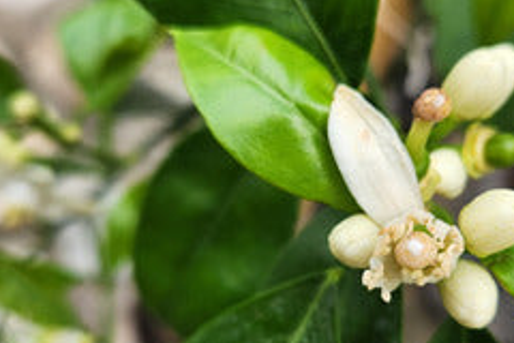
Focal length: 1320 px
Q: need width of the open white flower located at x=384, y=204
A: 15 mm
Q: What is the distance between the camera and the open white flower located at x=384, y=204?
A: 201 mm
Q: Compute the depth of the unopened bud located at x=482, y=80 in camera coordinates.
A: 217 mm
